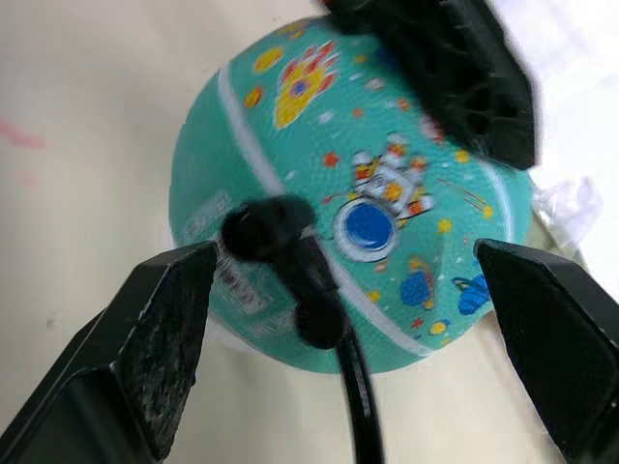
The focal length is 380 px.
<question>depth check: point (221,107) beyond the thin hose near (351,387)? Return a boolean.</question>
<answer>true</answer>
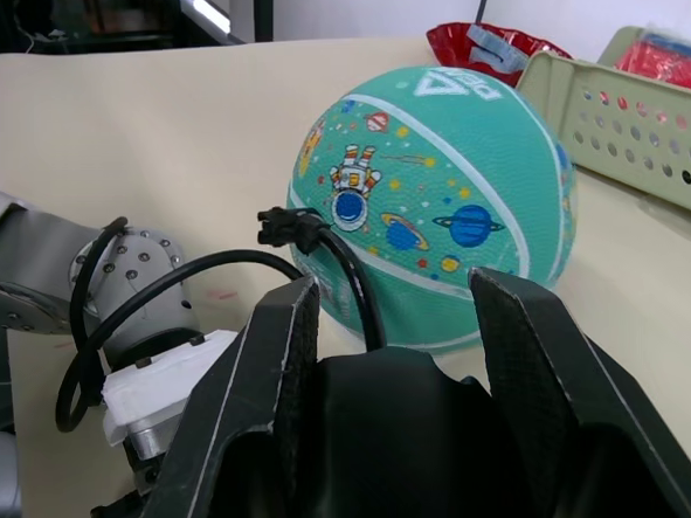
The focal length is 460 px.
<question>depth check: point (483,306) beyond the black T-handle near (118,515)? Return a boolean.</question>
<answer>false</answer>
